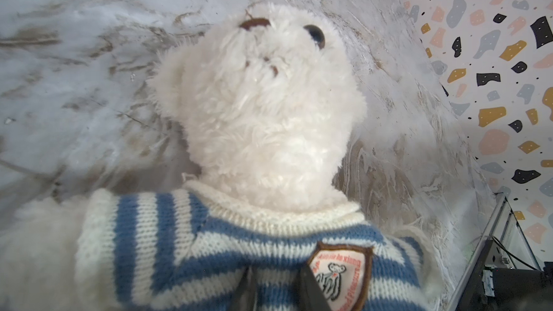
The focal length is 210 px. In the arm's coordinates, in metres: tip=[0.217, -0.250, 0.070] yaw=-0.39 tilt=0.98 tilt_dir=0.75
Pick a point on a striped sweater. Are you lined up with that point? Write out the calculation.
Striped sweater: at (166, 249)
Spot straight below the gripper: (275, 282)
Error right in the picture ≈ -0.045 m
Error up in the picture ≈ 0.013 m
Picture right, in the arm's axes = (cos(yaw), sin(yaw)) = (cos(-0.39), sin(-0.39)) = (0.925, -0.380)
Picture up, in the arm's axes = (-sin(yaw), cos(yaw)) = (0.380, 0.925)
Move = error right × picture right + error up × picture up = -0.045 × (0.925, -0.380) + 0.013 × (0.380, 0.925) = (-0.037, 0.029) m
Goal = tip + move = (0.217, -0.250) + (-0.037, 0.029) = (0.180, -0.221) m
Length of the move = √((-0.037)² + 0.029²) = 0.047 m
Lined up (within 0.02 m)? 0.047 ≥ 0.02, so no
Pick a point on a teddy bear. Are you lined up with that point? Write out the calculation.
Teddy bear: at (101, 256)
Spot straight below the gripper: (275, 282)
Error right in the picture ≈ -0.065 m
Error up in the picture ≈ 0.011 m
Picture right, in the arm's axes = (cos(yaw), sin(yaw)) = (cos(-0.39), sin(-0.39)) = (0.925, -0.380)
Picture up, in the arm's axes = (-sin(yaw), cos(yaw)) = (0.380, 0.925)
Move = error right × picture right + error up × picture up = -0.065 × (0.925, -0.380) + 0.011 × (0.380, 0.925) = (-0.056, 0.035) m
Goal = tip + move = (0.217, -0.250) + (-0.056, 0.035) = (0.161, -0.215) m
Length of the move = √((-0.056)² + 0.035²) = 0.066 m
Lined up (within 0.02 m)? 0.066 ≥ 0.02, so no
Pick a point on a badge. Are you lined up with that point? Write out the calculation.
Badge: at (340, 263)
Spot straight below the gripper: (275, 282)
Error right in the picture ≈ 0.022 m
Error up in the picture ≈ 0.007 m
Picture right, in the arm's axes = (cos(yaw), sin(yaw)) = (cos(-0.39), sin(-0.39)) = (0.925, -0.380)
Picture up, in the arm's axes = (-sin(yaw), cos(yaw)) = (0.380, 0.925)
Move = error right × picture right + error up × picture up = 0.022 × (0.925, -0.380) + 0.007 × (0.380, 0.925) = (0.023, -0.002) m
Goal = tip + move = (0.217, -0.250) + (0.023, -0.002) = (0.240, -0.252) m
Length of the move = √(0.023² + (-0.002)²) = 0.023 m
Lined up (within 0.02 m)? 0.023 ≥ 0.02, so no
